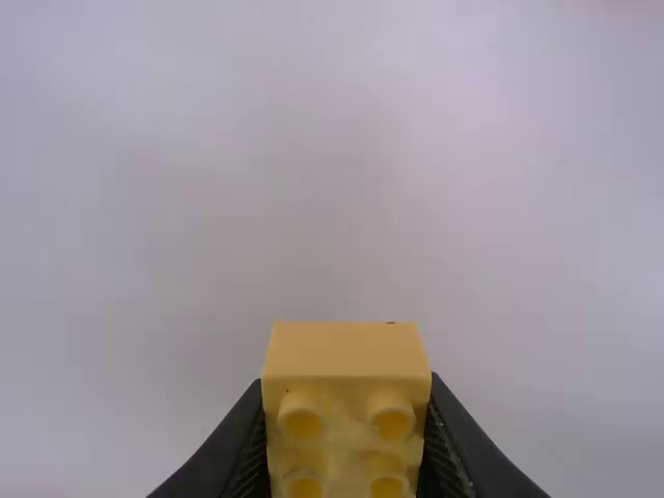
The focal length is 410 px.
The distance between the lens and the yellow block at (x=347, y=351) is 84 mm.
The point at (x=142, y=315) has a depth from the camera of 188 mm.
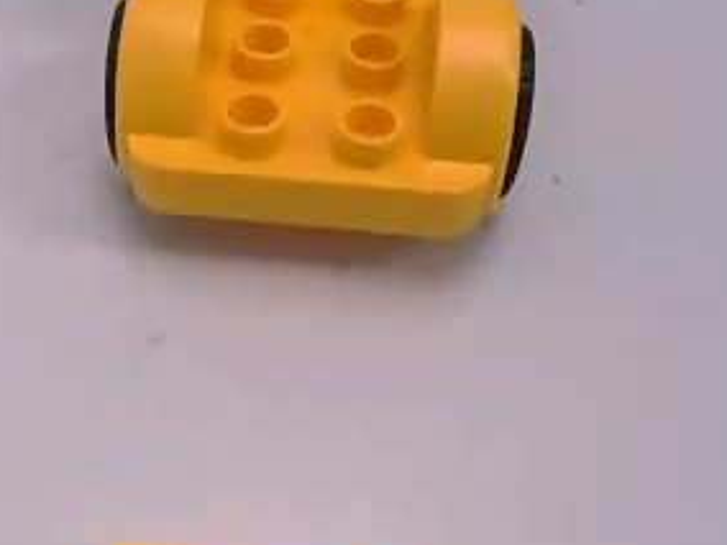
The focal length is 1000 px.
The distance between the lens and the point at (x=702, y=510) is 134 mm.
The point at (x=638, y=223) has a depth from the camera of 167 mm.
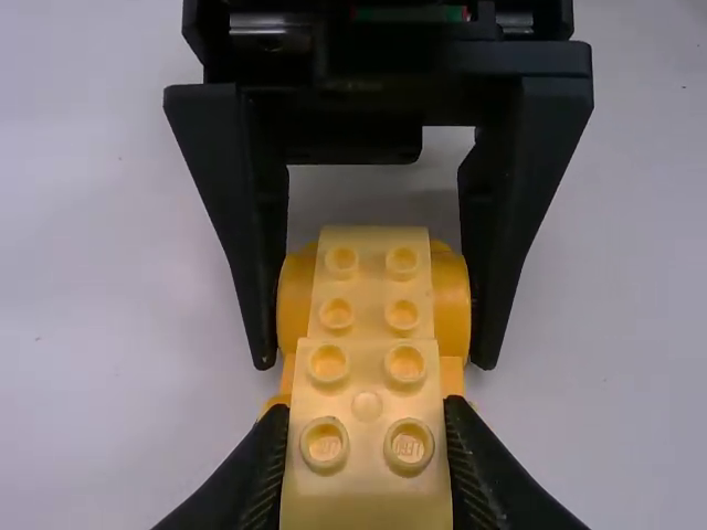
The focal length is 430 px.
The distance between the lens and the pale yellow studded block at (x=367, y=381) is 93 mm.
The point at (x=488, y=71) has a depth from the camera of 103 mm.
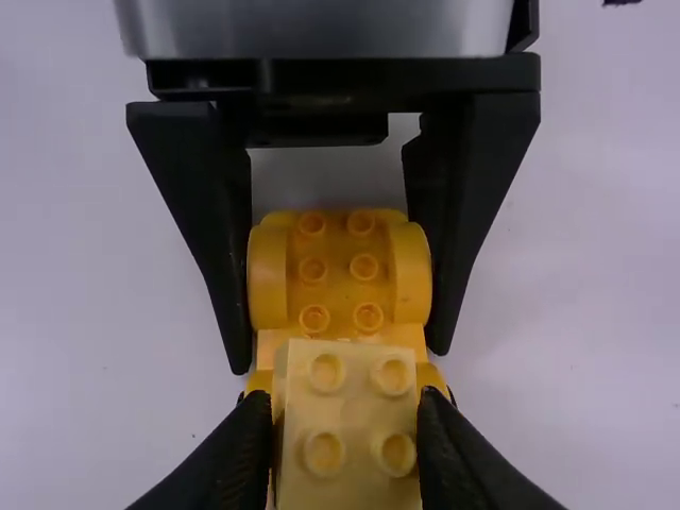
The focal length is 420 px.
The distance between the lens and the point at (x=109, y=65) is 193 mm.
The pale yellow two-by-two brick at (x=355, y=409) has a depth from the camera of 90 mm.
